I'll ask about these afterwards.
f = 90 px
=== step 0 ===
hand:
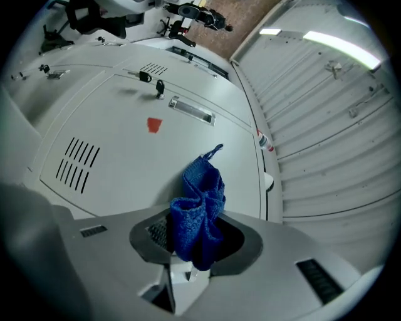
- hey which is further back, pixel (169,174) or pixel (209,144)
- pixel (209,144)
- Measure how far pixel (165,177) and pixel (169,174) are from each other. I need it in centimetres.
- 0.7 cm
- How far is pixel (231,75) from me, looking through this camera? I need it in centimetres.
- 235.9 cm
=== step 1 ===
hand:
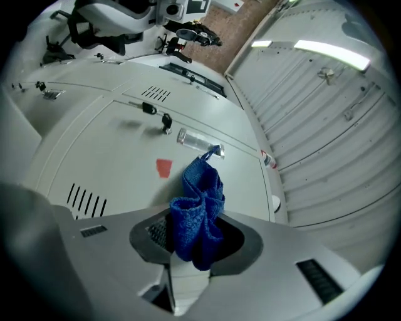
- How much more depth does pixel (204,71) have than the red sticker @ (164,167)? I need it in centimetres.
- 252.4 cm
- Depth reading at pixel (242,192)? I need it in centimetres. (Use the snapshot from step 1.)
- 17.8 cm
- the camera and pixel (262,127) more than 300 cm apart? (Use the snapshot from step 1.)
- nope
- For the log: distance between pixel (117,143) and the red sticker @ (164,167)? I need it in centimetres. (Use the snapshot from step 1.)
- 8.2 cm
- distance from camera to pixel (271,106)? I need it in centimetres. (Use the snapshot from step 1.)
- 131.4 cm
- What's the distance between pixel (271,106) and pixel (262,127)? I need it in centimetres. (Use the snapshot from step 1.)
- 42.2 cm
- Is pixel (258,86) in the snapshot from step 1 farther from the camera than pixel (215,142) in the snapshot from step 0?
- yep
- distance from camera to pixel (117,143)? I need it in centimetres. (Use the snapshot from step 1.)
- 11.7 cm
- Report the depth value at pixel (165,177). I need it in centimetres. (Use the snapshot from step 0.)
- 12.2 cm
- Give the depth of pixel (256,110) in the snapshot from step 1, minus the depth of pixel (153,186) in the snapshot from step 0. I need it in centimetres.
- 154.3 cm
